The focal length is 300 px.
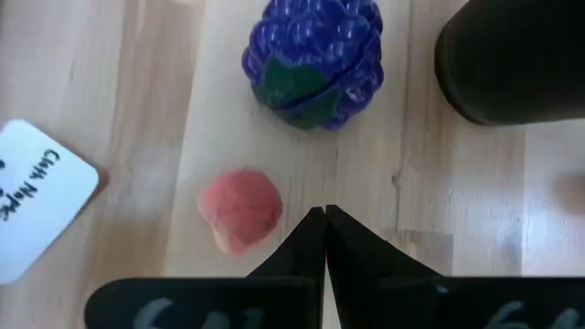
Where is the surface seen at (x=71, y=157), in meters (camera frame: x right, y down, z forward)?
(-0.079, -0.003, 0.103)

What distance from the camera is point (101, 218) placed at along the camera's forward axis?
0.106 m

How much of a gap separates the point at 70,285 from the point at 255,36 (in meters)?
0.107

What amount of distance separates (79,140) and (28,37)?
0.134 feet

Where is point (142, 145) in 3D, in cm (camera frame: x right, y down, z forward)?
(-5.8, -0.8, 11.2)

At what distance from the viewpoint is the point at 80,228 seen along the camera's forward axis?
10.4 centimetres

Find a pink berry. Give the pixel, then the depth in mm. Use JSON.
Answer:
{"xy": [240, 208], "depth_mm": 105}

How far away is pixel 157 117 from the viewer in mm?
114

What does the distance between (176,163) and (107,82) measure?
1.55 inches

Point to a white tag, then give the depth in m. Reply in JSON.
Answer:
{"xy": [32, 208], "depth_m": 0.099}

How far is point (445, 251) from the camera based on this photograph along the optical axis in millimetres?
140

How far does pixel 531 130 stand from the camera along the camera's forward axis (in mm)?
158

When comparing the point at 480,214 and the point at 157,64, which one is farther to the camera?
the point at 480,214

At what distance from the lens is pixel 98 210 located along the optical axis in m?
0.106

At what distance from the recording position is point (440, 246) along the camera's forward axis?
0.139m

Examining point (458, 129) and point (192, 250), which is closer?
point (192, 250)

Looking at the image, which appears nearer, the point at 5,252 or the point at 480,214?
the point at 5,252

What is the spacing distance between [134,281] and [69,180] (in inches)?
3.54

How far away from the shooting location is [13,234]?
97 millimetres
